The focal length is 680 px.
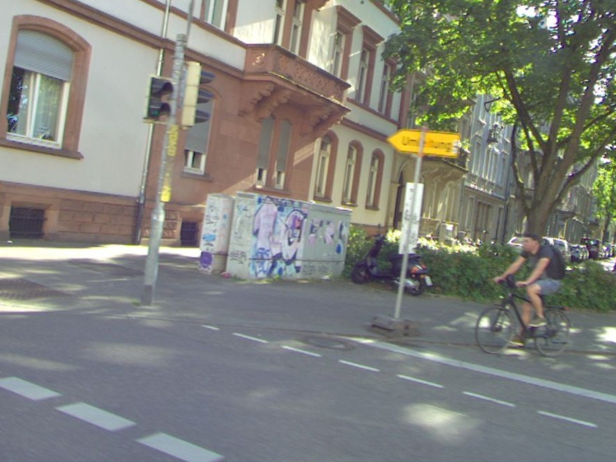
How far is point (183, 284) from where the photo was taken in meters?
11.4

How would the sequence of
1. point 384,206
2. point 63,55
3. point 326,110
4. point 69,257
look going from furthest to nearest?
point 384,206, point 326,110, point 63,55, point 69,257

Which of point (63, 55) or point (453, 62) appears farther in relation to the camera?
point (453, 62)

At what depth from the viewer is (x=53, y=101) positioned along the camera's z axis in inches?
568

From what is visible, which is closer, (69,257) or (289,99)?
(69,257)

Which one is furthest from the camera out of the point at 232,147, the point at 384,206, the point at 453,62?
the point at 384,206

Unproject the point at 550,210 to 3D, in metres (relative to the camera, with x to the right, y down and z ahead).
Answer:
(7.58, -0.64, 22.08)

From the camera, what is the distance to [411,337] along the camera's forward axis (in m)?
10.4

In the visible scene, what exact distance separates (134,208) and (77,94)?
10.1 feet

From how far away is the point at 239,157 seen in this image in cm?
1969

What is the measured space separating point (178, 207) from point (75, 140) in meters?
3.71

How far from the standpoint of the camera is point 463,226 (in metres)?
42.6

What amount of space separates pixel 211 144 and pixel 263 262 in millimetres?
6221

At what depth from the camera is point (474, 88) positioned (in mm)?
26007

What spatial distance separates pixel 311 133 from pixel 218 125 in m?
5.39

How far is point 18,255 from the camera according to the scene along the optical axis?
11.5m

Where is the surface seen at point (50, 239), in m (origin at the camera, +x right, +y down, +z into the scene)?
(-5.38, 0.18, 13.89)

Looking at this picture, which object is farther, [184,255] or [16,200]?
[184,255]

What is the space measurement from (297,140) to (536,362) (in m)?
13.7

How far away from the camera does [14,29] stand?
12528 millimetres

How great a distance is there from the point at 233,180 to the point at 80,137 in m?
5.85

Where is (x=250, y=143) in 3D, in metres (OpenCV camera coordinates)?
(-1.72, -2.49, 20.02)

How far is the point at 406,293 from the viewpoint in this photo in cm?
1517
